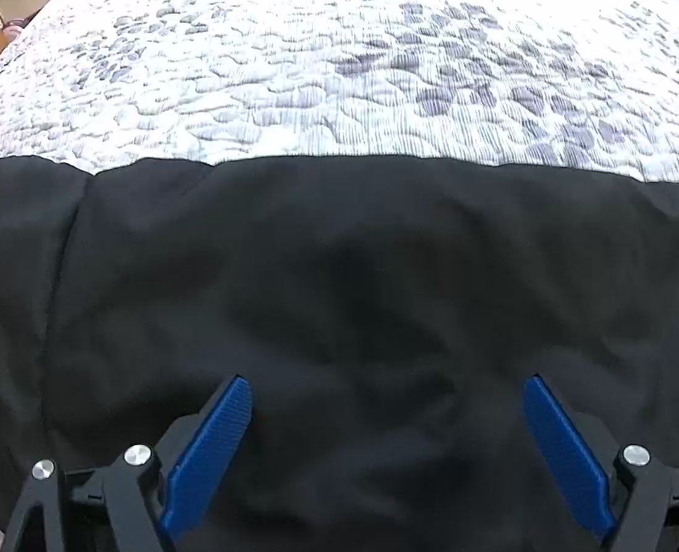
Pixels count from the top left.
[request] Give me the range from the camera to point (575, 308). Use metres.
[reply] Approximately 0.133 metres
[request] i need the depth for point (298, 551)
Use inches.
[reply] Approximately 4.1 inches
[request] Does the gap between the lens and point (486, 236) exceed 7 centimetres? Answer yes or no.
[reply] Yes
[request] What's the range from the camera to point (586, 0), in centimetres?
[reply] Approximately 28.1 centimetres
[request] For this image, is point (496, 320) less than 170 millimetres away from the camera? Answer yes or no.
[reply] Yes
